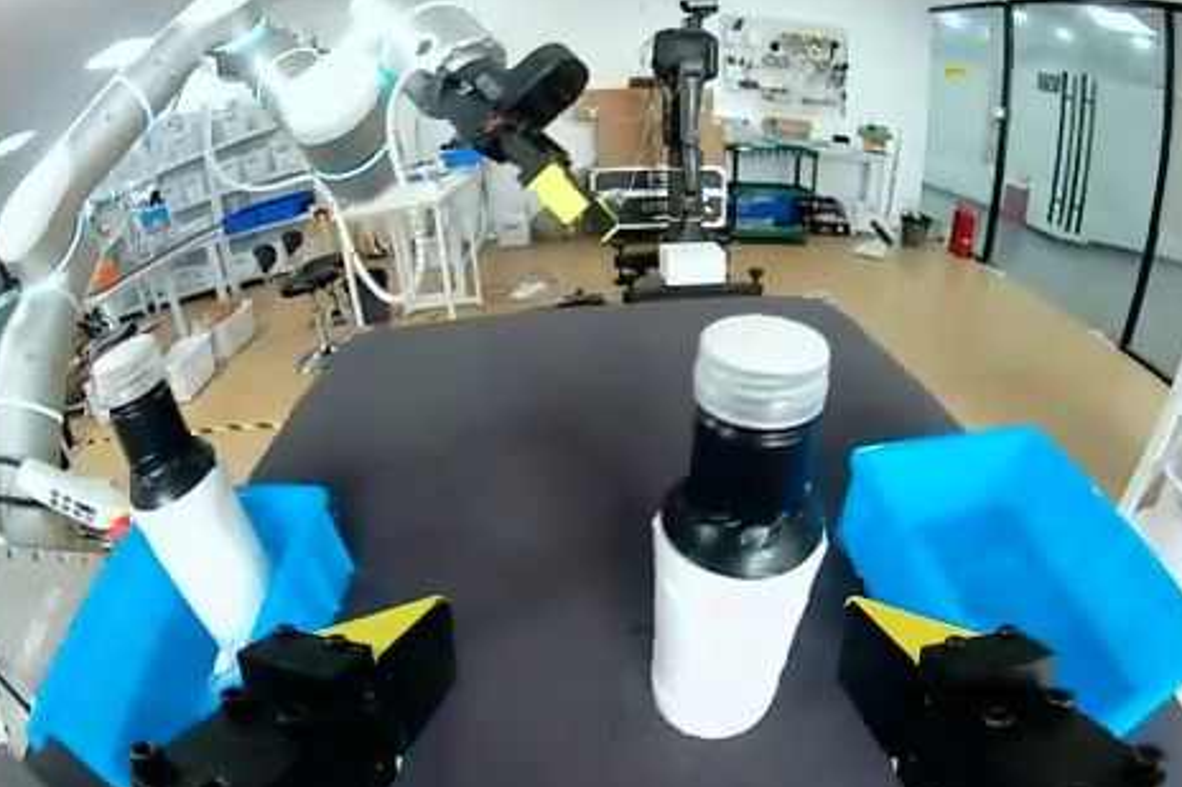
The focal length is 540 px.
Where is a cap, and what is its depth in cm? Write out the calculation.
Location: (760, 365)
Endpoints: (695, 361), (826, 383)
Size in pixels = √((826 - 695)² + (383 - 361)²) = 133 px
True size ≈ 3.8 cm
Depth = focal length · true size / size in pixels = 540 · 3.8 / 133 = 15.4 cm
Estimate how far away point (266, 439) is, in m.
1.694
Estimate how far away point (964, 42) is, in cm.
333.4
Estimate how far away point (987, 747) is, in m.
0.053
